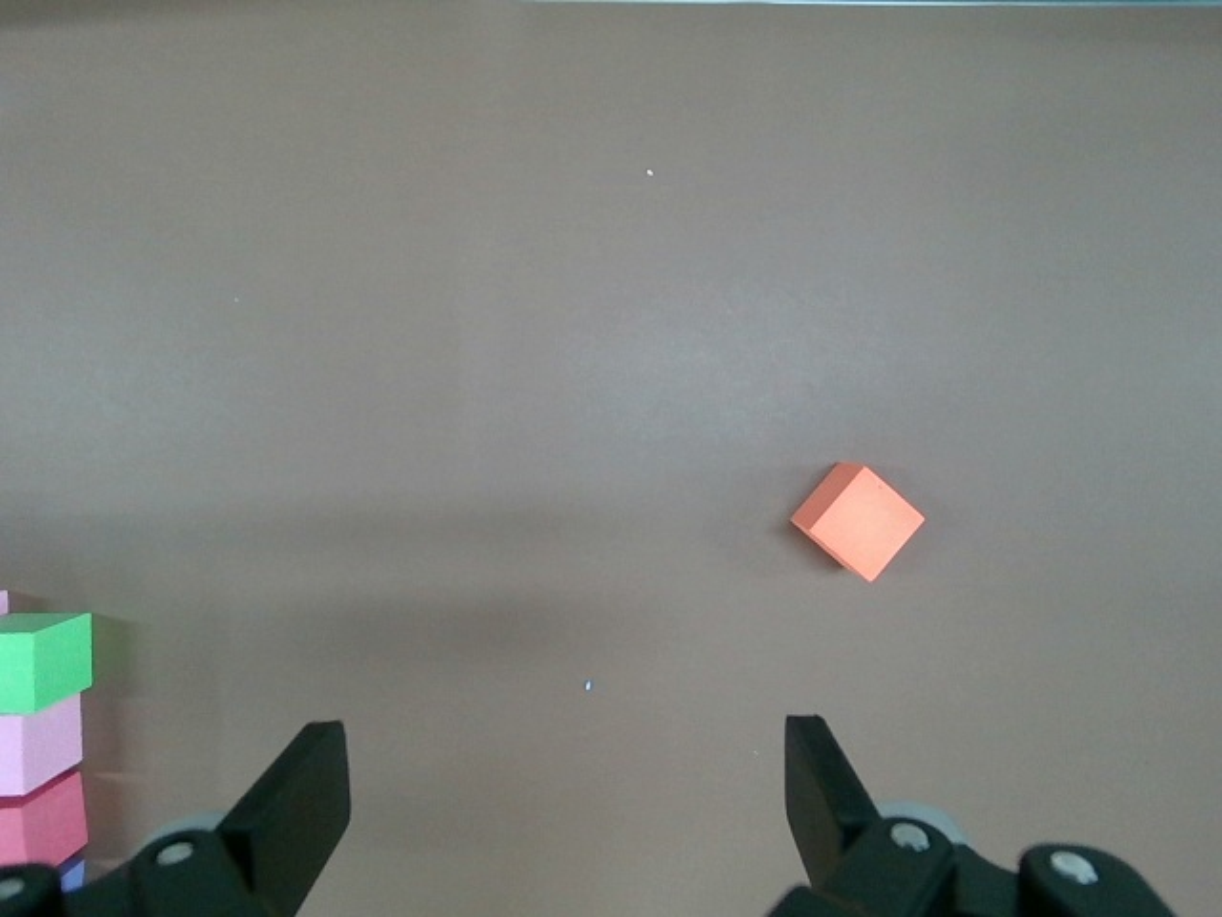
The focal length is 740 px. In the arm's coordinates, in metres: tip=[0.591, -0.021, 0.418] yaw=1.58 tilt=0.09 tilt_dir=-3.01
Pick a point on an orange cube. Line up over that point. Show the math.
Orange cube: at (854, 516)
Where the gripper would land: (603, 523)
Gap right in the picture ≈ 0.179 m
Gap up in the picture ≈ 0.009 m
Picture right, in the arm's axes = (cos(yaw), sin(yaw)) = (cos(1.58), sin(1.58)) = (-0.009, 1.000)
Picture up, in the arm's axes = (-sin(yaw), cos(yaw)) = (-1.000, -0.009)
Move = gap right × picture right + gap up × picture up = 0.179 × (-0.009, 1.000) + 0.009 × (-1.000, -0.009) = (-0.011, 0.179) m
Target = tip + move = (0.591, -0.021) + (-0.011, 0.179) = (0.580, 0.158) m
Distance to move = √((-0.011)² + 0.179²) = 0.179 m
Lined up already (within 0.02 m)? 0.179 ≥ 0.02, so no
